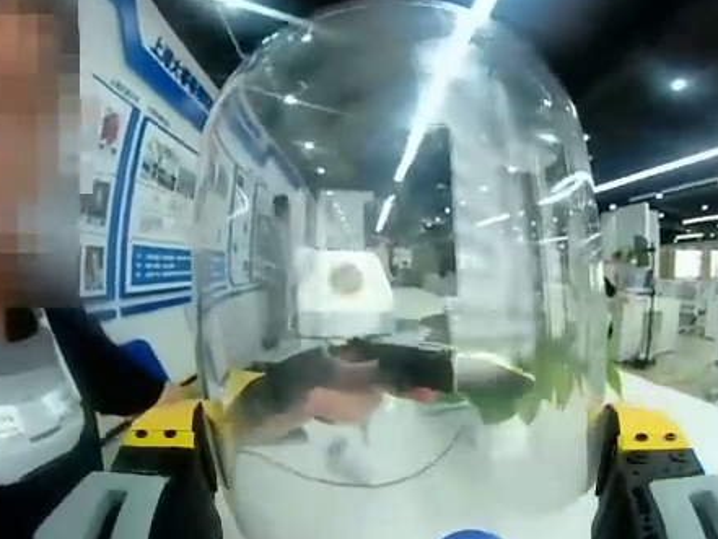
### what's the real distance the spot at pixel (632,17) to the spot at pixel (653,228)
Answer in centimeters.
312.1 cm

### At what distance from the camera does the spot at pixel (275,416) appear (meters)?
0.078 m

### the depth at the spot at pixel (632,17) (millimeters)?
1185 mm

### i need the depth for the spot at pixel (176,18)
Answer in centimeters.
163.1 cm

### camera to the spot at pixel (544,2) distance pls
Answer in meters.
1.413 m

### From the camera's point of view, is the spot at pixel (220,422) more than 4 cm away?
Yes

